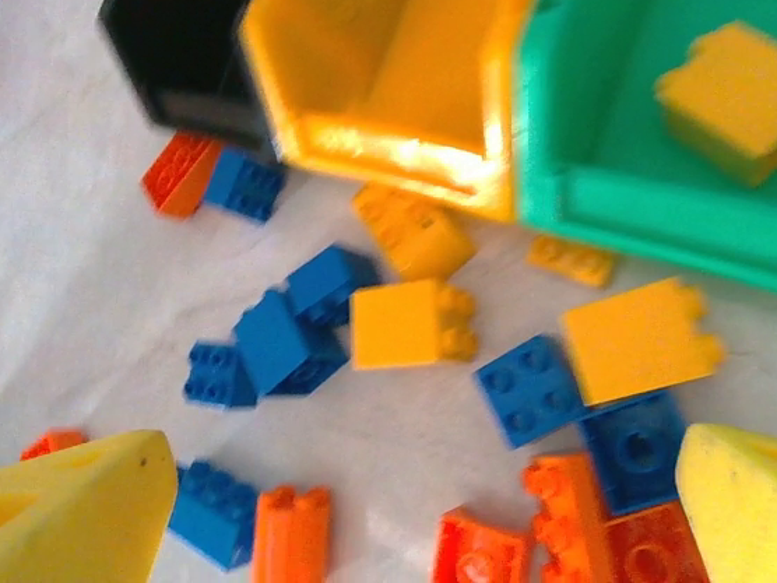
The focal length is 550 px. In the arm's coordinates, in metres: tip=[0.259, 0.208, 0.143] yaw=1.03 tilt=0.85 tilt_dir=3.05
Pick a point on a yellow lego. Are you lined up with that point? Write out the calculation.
Yellow lego: at (748, 94)
Spot straight below the gripper: (568, 432)
Error right in the image ≈ 0.068 m
Error up in the image ≈ 0.102 m
Image right, in the arm's axes = (cos(yaw), sin(yaw)) = (cos(1.03), sin(1.03)) = (0.515, 0.857)
Image up, in the arm's axes = (-sin(yaw), cos(yaw)) = (-0.857, 0.515)
Move = error right × image right + error up × image up = 0.068 × (0.515, 0.857) + 0.102 × (-0.857, 0.515) = (-0.052, 0.111) m
New position = tip + move = (0.259, 0.208) + (-0.052, 0.111) = (0.207, 0.319) m
Length of the move = √((-0.052)² + 0.111²) = 0.123 m
Lined up (within 0.02 m)? 0.123 ≥ 0.02, so no
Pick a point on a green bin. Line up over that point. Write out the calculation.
Green bin: at (604, 66)
Spot straight below the gripper: (568, 432)
Error right in the image ≈ 0.027 m
Error up in the image ≈ 0.128 m
Image right, in the arm's axes = (cos(yaw), sin(yaw)) = (cos(1.03), sin(1.03)) = (0.515, 0.857)
Image up, in the arm's axes = (-sin(yaw), cos(yaw)) = (-0.857, 0.515)
Move = error right × image right + error up × image up = 0.027 × (0.515, 0.857) + 0.128 × (-0.857, 0.515) = (-0.096, 0.089) m
New position = tip + move = (0.259, 0.208) + (-0.096, 0.089) = (0.163, 0.297) m
Length of the move = √((-0.096)² + 0.089²) = 0.131 m
Already lined up (within 0.02 m)? 0.131 ≥ 0.02, so no
